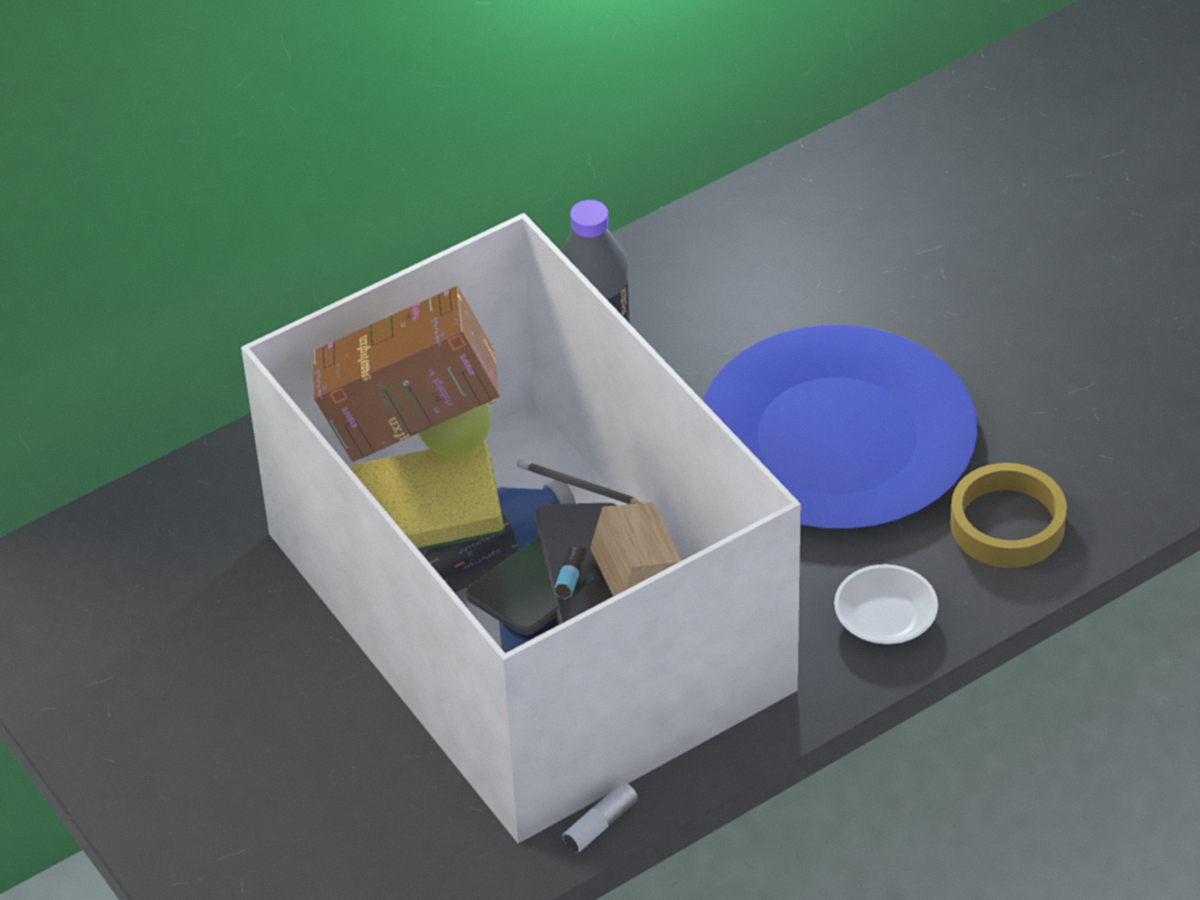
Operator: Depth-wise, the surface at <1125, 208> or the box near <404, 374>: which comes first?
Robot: box near <404, 374>
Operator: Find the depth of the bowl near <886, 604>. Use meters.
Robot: 2.86
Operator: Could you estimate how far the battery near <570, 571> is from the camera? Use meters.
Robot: 2.75
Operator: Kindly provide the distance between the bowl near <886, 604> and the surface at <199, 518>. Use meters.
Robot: 0.57
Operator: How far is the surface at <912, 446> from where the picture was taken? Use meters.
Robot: 2.98
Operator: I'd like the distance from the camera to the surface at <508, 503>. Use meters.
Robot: 2.87
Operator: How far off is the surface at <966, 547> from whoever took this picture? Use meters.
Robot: 2.90
